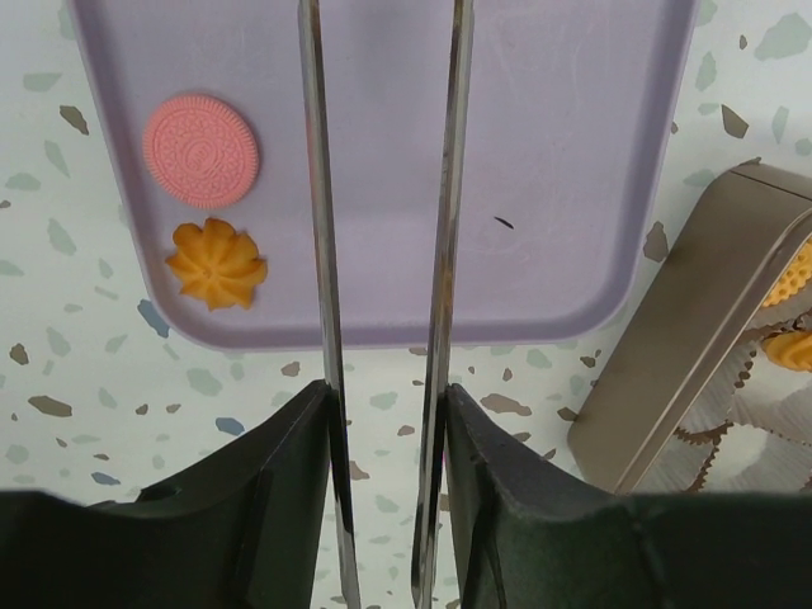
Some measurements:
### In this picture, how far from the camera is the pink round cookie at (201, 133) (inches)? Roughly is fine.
Close to 8 in.

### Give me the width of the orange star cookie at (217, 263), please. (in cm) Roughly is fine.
Just about 4 cm.

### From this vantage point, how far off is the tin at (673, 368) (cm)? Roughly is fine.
22 cm from the camera.

